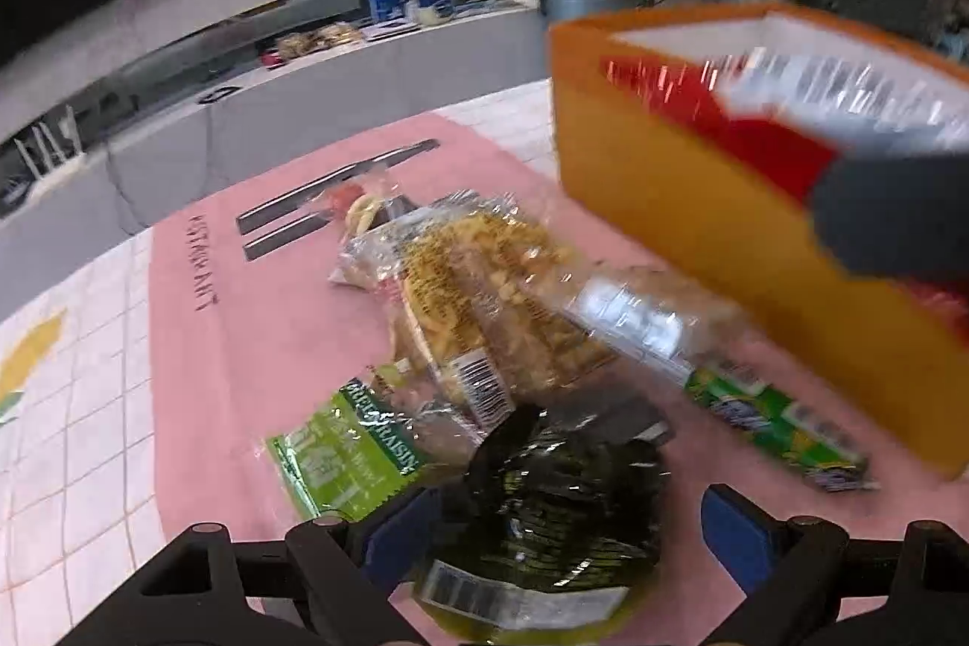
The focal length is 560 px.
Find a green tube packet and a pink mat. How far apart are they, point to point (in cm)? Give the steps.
Green tube packet: pixel (778, 423), depth ≈ 19.7 cm
Pink mat: pixel (212, 341), depth ≈ 27.0 cm
Gap in the image plane ≈ 28.2 cm
Depth gap = 27.0 − 19.7 = 7.3 cm
Distance = √(gap in the image plane² + depth gap²) = √(28.2² + 7.3²) = 29.1 cm
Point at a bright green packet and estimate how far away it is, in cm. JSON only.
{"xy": [348, 452], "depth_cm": 17.9}
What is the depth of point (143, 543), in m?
0.183
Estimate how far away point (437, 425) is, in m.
0.193
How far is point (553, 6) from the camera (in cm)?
130.9
